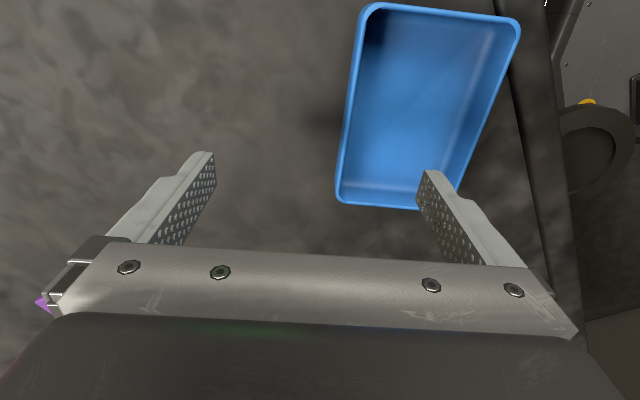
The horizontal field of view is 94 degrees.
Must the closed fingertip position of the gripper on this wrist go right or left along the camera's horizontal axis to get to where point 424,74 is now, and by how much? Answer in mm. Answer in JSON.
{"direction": "right", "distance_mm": 71}

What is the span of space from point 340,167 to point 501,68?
114 millimetres

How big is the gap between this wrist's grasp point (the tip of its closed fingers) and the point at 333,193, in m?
0.09

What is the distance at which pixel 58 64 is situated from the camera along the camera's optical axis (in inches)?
8.07

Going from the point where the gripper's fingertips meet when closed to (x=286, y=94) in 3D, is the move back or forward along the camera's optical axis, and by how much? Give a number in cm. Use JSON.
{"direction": "forward", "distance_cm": 5.1}

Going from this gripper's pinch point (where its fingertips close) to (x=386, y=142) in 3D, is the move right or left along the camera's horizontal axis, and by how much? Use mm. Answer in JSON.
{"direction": "right", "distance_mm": 51}

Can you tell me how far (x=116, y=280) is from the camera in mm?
66

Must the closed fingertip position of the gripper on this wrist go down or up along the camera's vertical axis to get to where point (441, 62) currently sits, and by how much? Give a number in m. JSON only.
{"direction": "up", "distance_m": 0.078}

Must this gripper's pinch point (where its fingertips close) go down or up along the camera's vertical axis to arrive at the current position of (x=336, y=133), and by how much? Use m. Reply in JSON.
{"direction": "up", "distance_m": 0.038}

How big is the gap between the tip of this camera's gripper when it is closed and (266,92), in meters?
0.09

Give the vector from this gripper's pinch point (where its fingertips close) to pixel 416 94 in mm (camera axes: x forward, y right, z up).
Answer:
(45, 68, 61)

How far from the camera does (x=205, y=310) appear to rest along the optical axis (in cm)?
6.1

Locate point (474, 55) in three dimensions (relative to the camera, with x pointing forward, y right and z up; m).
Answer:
(0.195, 0.101, 0.094)

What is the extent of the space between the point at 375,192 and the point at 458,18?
0.415 ft

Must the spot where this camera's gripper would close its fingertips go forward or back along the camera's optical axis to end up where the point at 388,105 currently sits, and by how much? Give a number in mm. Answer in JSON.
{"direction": "forward", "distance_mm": 50}

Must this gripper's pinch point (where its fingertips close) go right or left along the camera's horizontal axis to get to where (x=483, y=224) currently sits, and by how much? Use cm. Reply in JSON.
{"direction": "right", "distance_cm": 6.6}

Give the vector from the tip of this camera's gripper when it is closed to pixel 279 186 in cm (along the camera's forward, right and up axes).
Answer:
(9.0, -3.4, -0.1)

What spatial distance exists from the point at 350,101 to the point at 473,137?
88mm

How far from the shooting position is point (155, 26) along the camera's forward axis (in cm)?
19.3

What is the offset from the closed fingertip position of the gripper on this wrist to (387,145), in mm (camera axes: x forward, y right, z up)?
(66, 52, 29)
